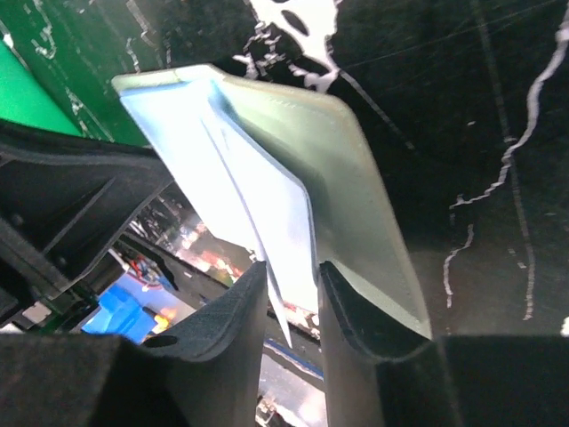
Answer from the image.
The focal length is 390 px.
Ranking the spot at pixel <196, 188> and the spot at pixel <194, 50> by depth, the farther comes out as the spot at pixel <196, 188>.
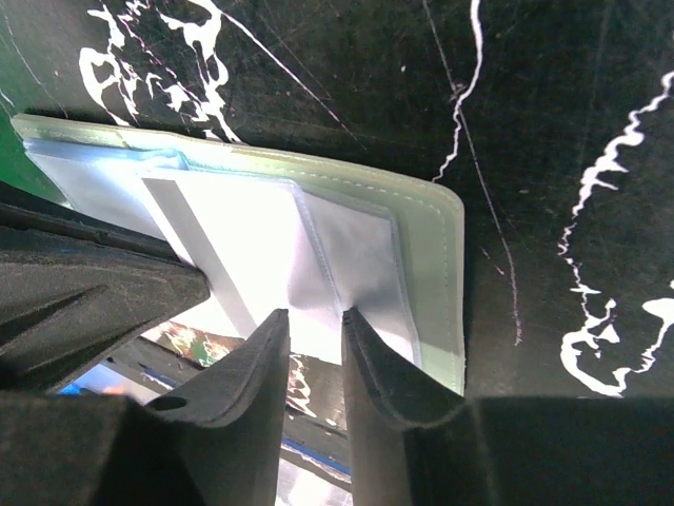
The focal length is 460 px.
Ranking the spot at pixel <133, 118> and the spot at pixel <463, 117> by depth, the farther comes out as the spot at pixel <133, 118>.
